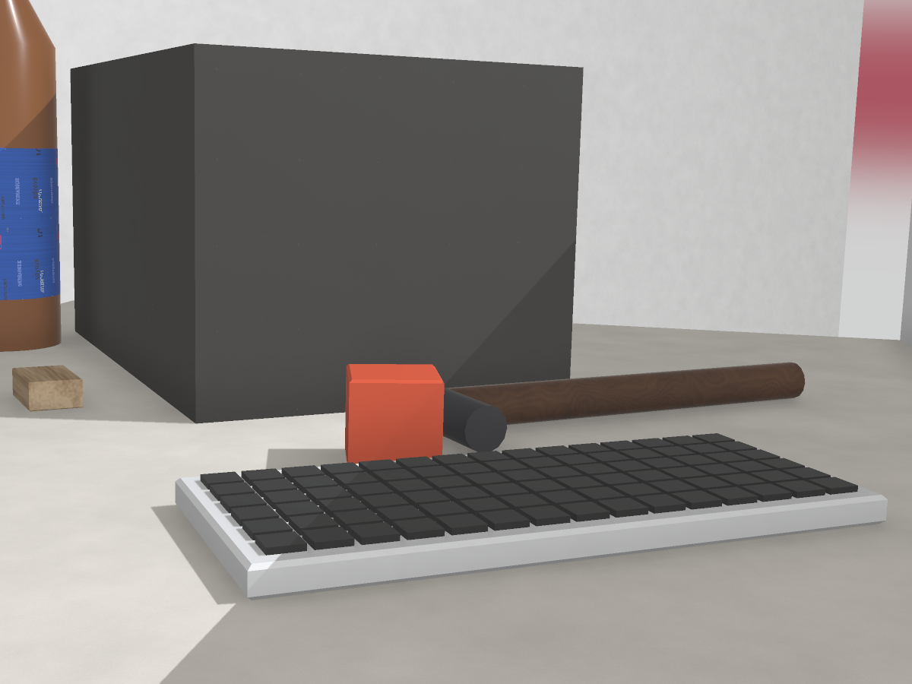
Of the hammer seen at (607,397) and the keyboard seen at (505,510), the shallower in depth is the keyboard.
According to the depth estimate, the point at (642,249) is 5108 millimetres from the camera.
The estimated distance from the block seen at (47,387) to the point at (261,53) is 241 millimetres.
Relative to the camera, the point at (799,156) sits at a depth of 5582 millimetres.
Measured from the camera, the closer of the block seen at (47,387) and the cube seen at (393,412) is the cube.
